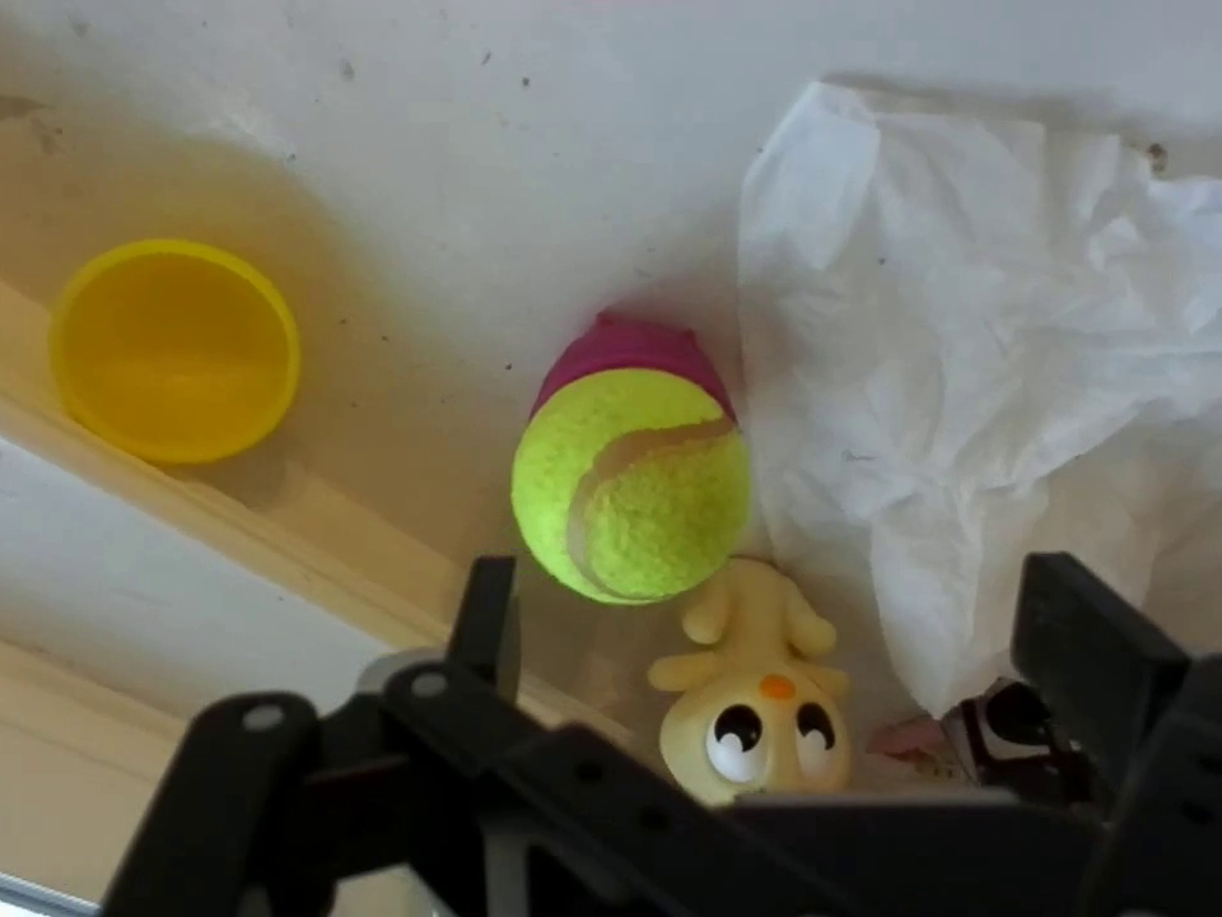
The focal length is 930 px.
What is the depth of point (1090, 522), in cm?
28.5
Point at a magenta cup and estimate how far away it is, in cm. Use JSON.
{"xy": [629, 345], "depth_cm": 25.3}
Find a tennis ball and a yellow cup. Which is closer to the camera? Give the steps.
Tennis ball: at (632, 492), depth: about 22.0 cm
Yellow cup: at (175, 352), depth: about 26.6 cm
Comparison: 22.0 < 26.6
Closer: tennis ball
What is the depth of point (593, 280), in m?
0.266
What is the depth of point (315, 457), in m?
0.317
